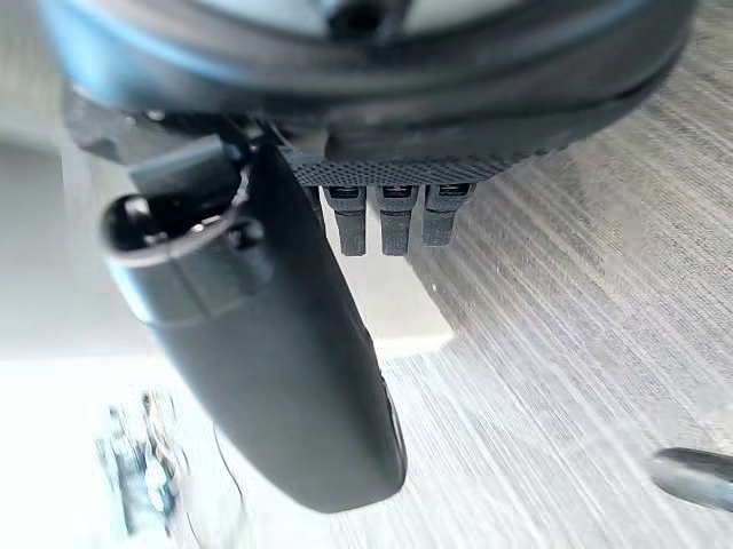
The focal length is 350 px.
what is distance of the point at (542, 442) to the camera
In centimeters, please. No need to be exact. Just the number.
61
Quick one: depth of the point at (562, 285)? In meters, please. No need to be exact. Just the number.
0.59
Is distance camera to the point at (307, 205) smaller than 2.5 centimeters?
No
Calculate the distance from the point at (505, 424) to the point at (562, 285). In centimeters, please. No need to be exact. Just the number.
29
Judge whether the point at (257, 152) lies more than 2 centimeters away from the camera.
Yes
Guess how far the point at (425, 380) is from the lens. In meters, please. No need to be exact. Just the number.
0.78
